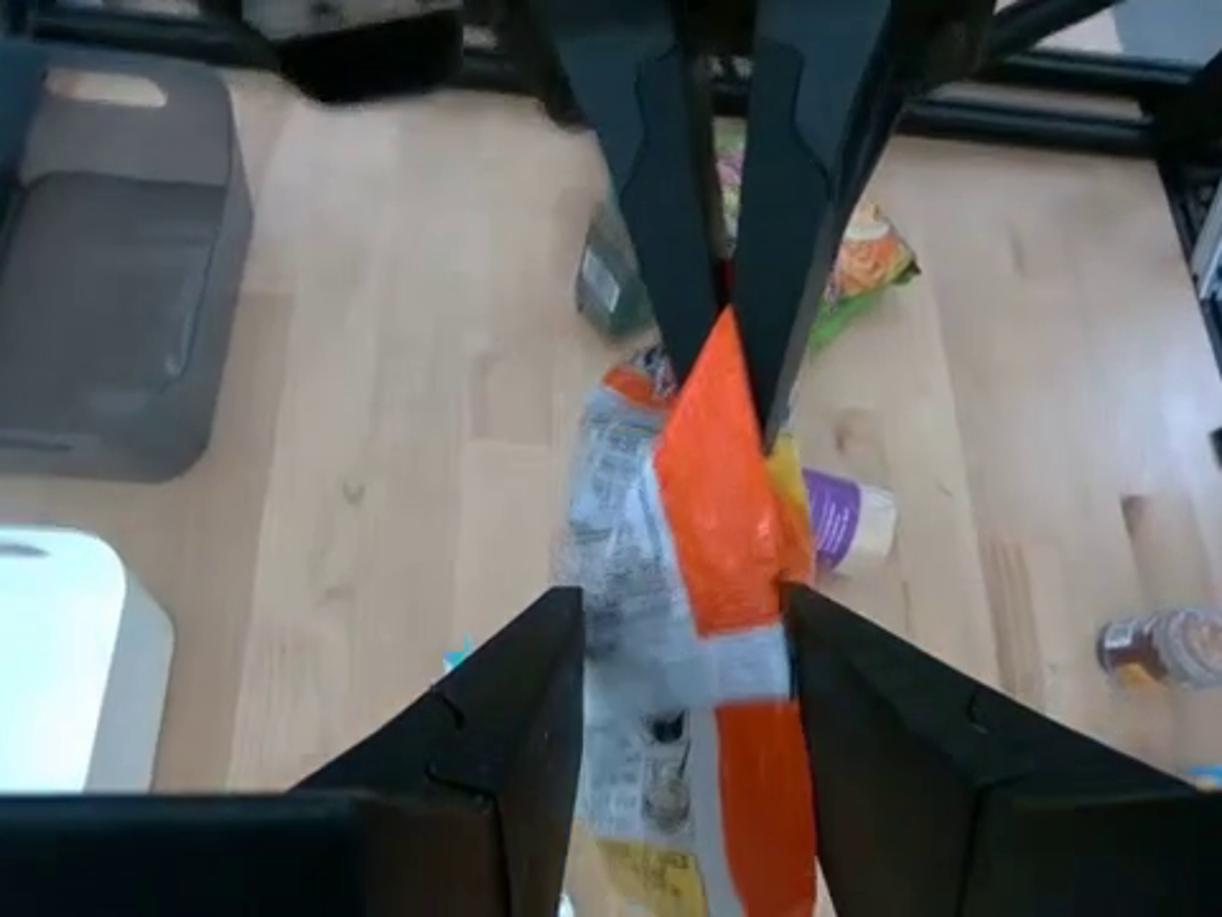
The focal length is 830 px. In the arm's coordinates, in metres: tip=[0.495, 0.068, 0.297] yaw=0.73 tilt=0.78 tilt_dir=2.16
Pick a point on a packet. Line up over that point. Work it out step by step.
Packet: pixel (726, 510)
Where the gripper would land: (668, 611)
Error right in the image ≈ 0.007 m
Error up in the image ≈ 0.010 m
Image right, in the arm's axes = (cos(yaw), sin(yaw)) = (cos(0.73), sin(0.73)) = (0.745, 0.667)
Image up, in the arm's axes = (-sin(yaw), cos(yaw)) = (-0.667, 0.745)
Move = error right × image right + error up × image up = 0.007 × (0.745, 0.667) + 0.010 × (-0.667, 0.745) = (-0.001, 0.012) m
New position = tip + move = (0.495, 0.068) + (-0.001, 0.012) = (0.494, 0.080) m
Distance to move = √((-0.001)² + 0.012²) = 0.012 m
Lined up already (within 0.02 m)? 0.012 < 0.02, so yes
